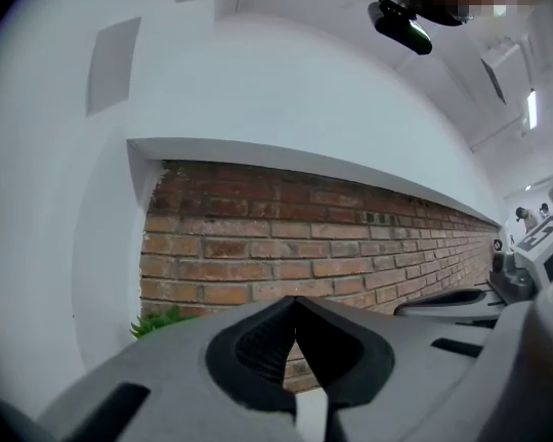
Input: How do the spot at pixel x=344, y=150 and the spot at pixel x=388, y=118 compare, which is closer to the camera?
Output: spot at pixel x=344, y=150
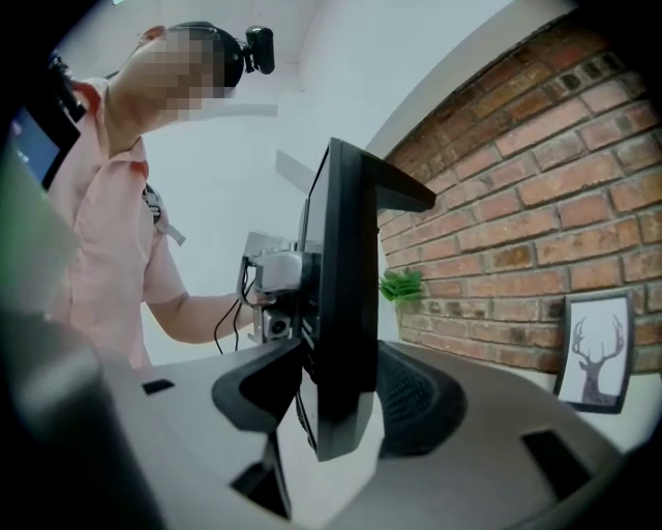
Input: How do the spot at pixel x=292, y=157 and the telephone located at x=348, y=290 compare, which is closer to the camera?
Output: telephone located at x=348, y=290
